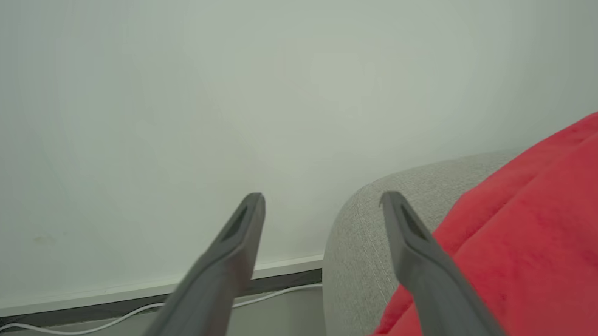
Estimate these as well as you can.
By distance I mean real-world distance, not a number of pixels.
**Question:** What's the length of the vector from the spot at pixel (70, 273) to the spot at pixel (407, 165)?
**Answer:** Around 57.4 cm, point to point.

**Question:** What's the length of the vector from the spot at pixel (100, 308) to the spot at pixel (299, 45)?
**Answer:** Around 55.1 cm, point to point.

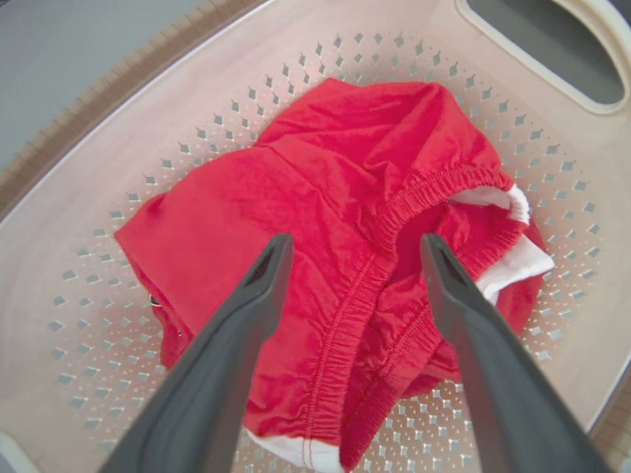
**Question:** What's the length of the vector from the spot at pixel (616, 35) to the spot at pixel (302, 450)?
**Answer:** Around 21.2 cm, point to point.

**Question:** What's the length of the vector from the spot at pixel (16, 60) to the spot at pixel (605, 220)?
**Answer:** Around 44.2 cm, point to point.

